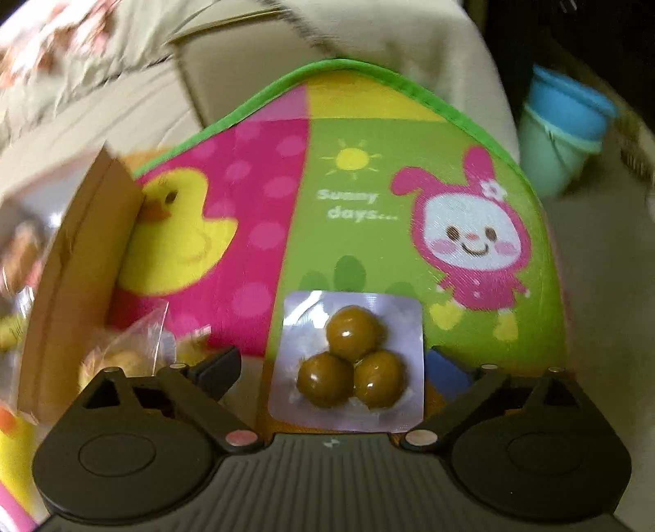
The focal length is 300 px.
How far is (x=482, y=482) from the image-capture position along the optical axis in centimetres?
4.0

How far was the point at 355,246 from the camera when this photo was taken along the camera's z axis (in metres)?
0.151

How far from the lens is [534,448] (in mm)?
44

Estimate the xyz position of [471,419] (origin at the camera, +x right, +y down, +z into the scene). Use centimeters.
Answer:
(3.6, 3.6, 6.2)

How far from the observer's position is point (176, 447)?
0.163ft

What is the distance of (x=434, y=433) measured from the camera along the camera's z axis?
5.7 centimetres

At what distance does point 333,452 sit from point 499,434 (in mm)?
38

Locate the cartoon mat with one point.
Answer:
[369, 184]

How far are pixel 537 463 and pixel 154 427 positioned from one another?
3.29 inches

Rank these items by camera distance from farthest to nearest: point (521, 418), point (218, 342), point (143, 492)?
1. point (218, 342)
2. point (521, 418)
3. point (143, 492)

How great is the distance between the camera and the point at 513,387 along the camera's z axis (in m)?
0.070

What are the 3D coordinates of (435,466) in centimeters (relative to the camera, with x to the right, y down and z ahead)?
(2.2, 3.8, 4.8)

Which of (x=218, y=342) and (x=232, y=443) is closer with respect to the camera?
(x=232, y=443)

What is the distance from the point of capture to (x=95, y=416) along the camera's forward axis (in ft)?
0.170

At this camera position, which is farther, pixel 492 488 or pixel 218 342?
pixel 218 342

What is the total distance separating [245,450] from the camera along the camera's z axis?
0.177 feet

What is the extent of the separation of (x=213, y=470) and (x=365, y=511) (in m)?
0.030

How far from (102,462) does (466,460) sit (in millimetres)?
74
